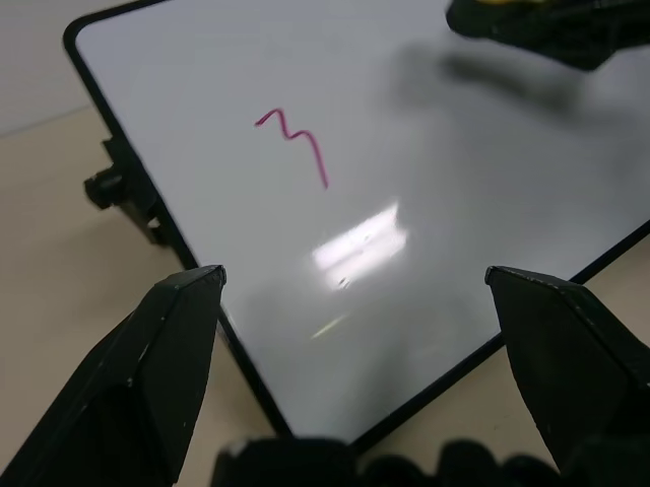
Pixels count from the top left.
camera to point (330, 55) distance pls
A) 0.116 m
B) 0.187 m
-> B
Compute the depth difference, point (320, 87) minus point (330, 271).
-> 0.024 m
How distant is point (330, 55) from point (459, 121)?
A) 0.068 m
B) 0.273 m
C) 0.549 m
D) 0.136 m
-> A
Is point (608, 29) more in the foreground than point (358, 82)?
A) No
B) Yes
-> B
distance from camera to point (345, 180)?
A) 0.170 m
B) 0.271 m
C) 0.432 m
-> A
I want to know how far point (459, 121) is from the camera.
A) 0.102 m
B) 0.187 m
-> B
